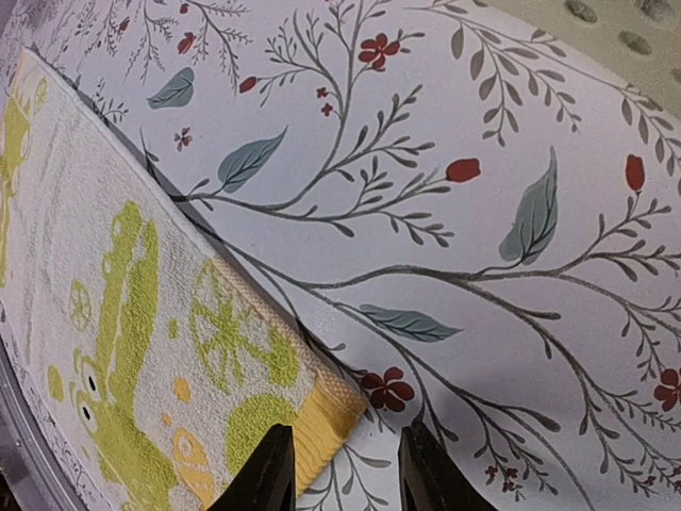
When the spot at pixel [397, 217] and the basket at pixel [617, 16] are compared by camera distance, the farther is the spot at pixel [397, 217].
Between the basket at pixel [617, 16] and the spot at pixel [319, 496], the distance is 172 millimeters.
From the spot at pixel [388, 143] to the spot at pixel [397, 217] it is 22 millimeters.
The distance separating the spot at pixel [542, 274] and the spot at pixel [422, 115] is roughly 56 millimeters.
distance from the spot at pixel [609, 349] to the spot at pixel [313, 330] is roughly 90 millimeters
